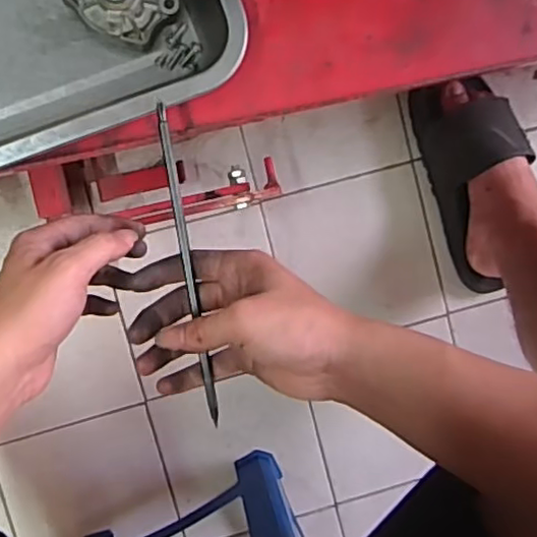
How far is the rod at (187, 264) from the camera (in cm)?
42.8
